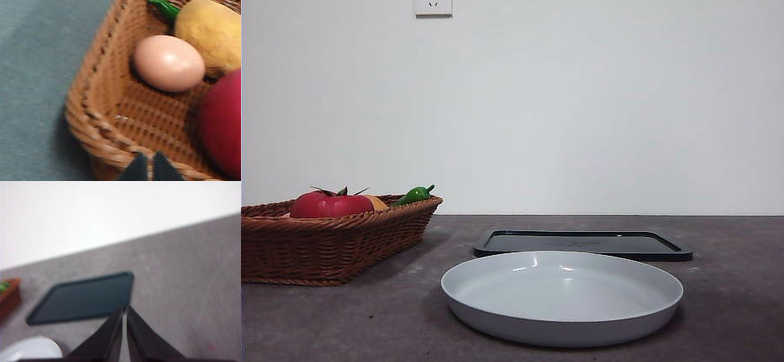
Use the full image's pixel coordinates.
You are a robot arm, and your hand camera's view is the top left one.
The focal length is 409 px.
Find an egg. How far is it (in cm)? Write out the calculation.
Pixel: (168, 63)
Endpoints: (134, 47), (201, 81)
Apparent size = √((201 - 134)² + (81 - 47)²) = 75 px
Real size ≈ 6.0 cm
Depth = focal length · real size / apparent size = 409 · 6.0 / 75 = 32.7 cm
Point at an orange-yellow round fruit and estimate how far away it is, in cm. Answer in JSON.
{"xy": [220, 36], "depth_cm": 34.4}
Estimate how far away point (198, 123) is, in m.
0.296
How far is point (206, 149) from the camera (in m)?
0.288
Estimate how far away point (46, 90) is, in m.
0.293
